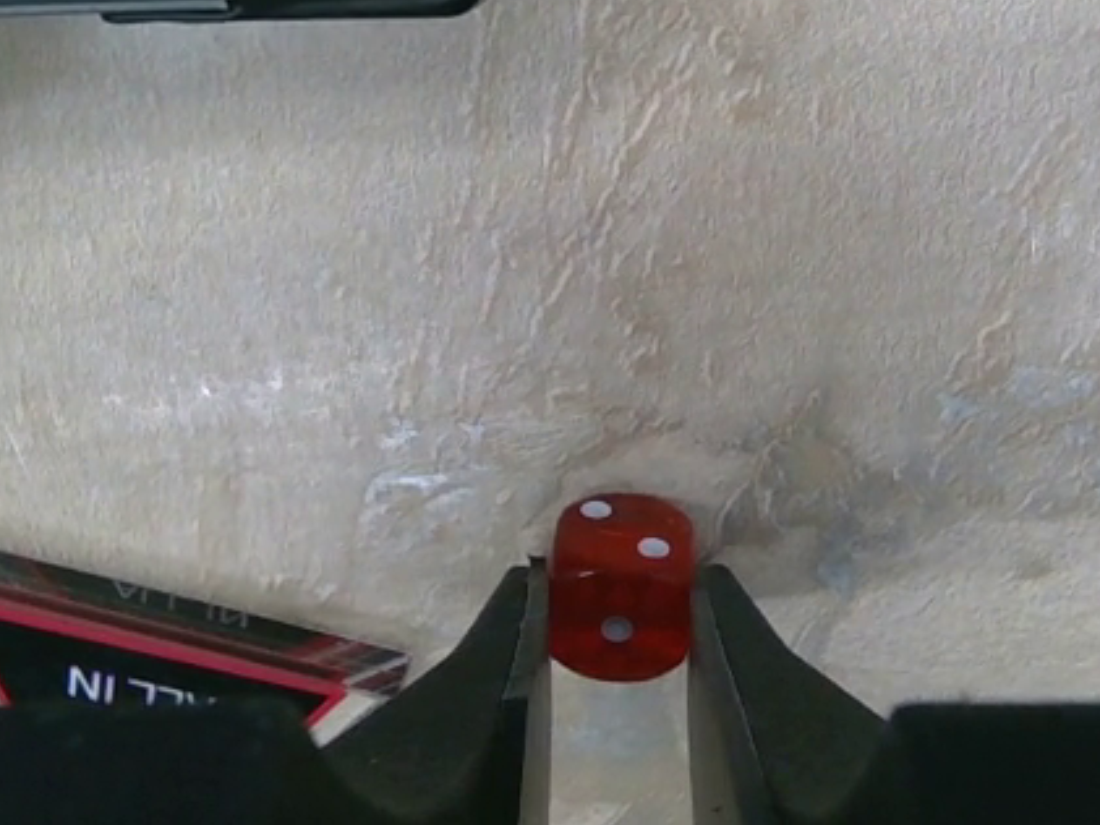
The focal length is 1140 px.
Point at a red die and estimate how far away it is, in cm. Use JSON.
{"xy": [625, 552], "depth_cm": 14.2}
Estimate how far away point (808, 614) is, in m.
0.16
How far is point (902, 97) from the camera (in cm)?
12.9
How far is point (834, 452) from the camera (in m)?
0.15
